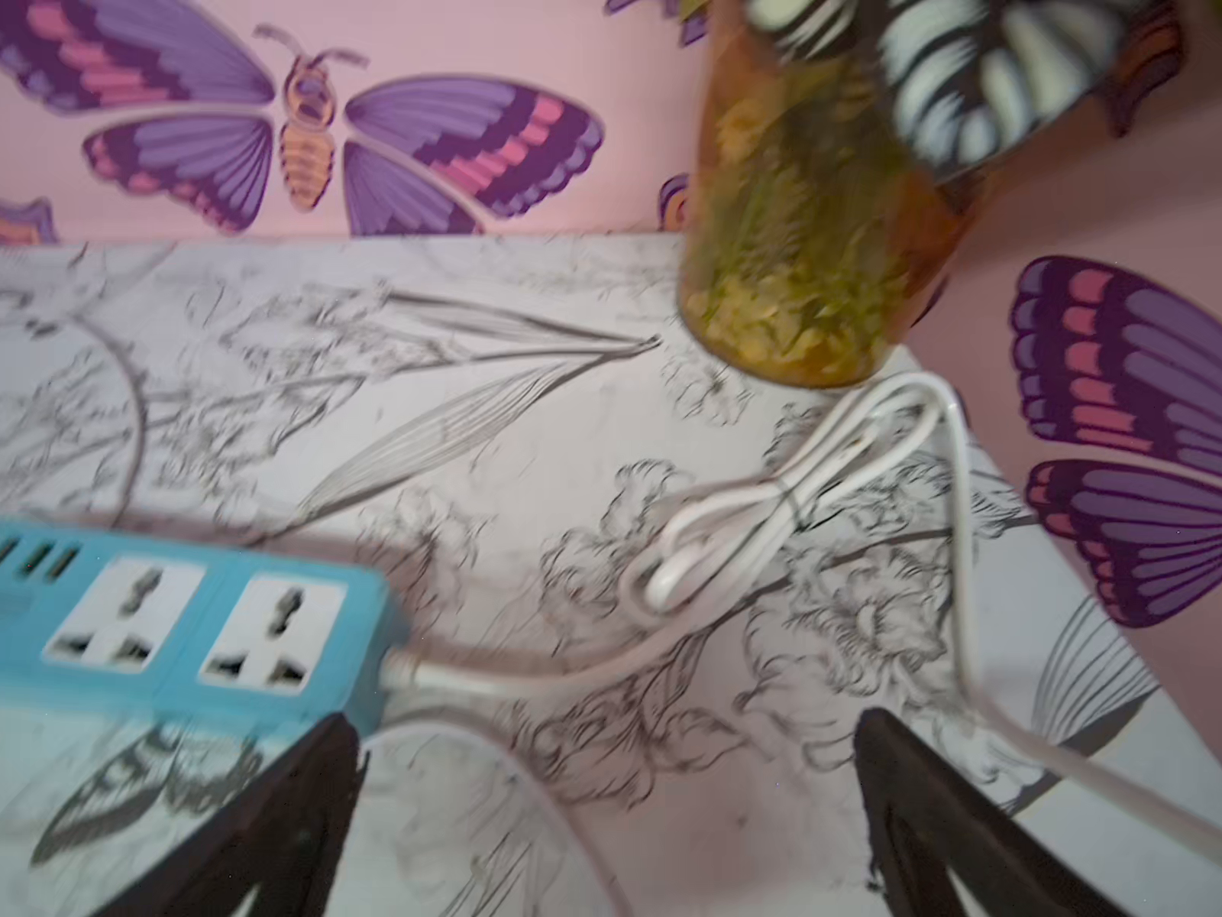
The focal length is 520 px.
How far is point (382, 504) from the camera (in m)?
0.236
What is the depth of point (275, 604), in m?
0.173
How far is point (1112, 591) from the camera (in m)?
0.260
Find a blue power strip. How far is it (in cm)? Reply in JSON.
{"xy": [242, 641], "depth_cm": 16.5}
